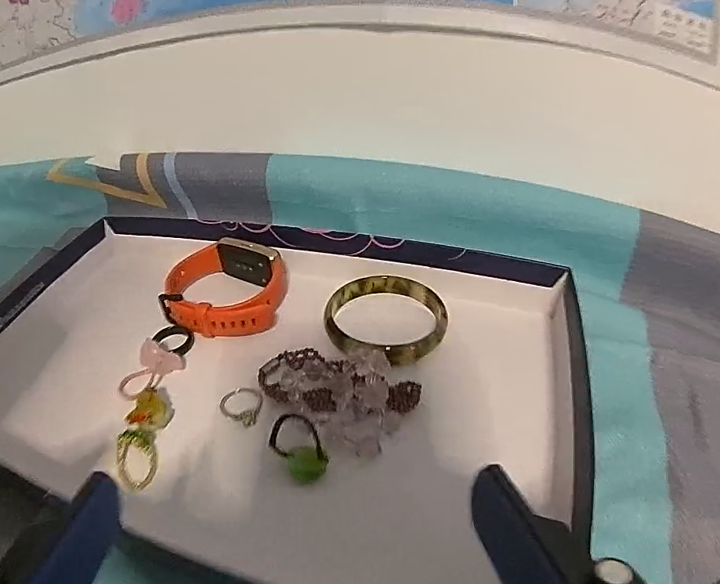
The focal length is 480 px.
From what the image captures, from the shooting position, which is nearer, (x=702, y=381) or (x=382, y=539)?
(x=382, y=539)

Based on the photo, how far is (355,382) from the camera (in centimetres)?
19.2

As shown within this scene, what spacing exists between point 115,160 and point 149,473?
30.1 centimetres

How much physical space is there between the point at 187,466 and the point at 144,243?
0.177 meters

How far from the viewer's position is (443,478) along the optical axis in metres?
0.172

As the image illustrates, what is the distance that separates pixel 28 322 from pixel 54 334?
19mm

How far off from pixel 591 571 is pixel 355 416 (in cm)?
12.1

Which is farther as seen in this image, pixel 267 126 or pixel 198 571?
pixel 267 126

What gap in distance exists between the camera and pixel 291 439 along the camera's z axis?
186mm

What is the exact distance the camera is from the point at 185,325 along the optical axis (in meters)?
0.235

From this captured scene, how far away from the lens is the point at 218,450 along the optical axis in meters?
0.181

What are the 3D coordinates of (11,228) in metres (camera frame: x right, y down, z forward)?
(-0.332, -0.072, 0.376)

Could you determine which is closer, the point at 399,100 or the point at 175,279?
the point at 175,279

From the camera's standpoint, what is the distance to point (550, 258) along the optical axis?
0.974ft

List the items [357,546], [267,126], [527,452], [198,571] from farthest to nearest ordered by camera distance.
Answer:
[267,126] → [527,452] → [357,546] → [198,571]

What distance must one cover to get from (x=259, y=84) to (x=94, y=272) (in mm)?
174

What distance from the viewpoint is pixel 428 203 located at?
0.307m

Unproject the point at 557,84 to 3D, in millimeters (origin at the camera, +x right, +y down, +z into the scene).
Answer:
(124, -128, 260)

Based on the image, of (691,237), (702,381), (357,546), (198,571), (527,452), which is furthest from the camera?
(691,237)

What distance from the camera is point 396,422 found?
18.6 cm

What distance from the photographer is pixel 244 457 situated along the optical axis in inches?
7.04

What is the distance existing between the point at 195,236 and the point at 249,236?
39 millimetres

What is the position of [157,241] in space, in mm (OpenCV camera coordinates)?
(-131, -35, 294)
